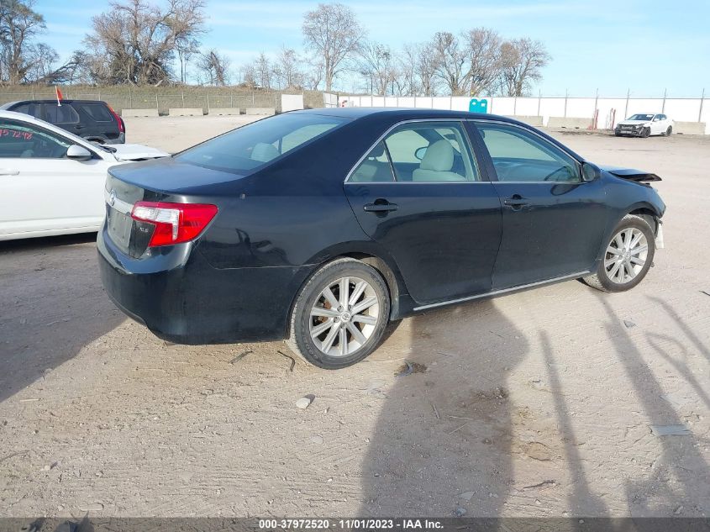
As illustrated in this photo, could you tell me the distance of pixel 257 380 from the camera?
3.76 meters

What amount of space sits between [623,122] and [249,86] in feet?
165

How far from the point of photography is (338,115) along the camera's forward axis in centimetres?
425

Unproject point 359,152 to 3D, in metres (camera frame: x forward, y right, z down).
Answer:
(3.84, 0.03, -0.73)

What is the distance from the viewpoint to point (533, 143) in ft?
15.8

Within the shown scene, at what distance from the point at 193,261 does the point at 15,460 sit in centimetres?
129

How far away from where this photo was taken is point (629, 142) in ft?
102

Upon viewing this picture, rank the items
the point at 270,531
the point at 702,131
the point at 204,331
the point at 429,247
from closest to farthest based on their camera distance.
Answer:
the point at 270,531 → the point at 204,331 → the point at 429,247 → the point at 702,131

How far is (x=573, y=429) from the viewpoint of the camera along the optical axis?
10.7 feet

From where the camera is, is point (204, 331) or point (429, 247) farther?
point (429, 247)

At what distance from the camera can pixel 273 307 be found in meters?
3.54

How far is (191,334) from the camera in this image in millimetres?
3385

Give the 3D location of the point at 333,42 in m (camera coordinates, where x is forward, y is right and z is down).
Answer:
(78.94, -2.78, -29.62)

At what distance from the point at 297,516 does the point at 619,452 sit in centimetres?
168

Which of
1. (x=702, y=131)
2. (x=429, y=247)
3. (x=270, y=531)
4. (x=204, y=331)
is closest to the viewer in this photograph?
(x=270, y=531)

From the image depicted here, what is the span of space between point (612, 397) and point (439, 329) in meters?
1.40

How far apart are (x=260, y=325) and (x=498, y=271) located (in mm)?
1924

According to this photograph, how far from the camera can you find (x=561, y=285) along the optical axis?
19.1ft

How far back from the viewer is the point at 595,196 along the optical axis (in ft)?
16.4

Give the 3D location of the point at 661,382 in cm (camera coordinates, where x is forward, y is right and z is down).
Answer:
(380, 196, 75)

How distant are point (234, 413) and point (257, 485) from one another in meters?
0.69

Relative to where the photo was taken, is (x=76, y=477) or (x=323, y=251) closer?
(x=76, y=477)
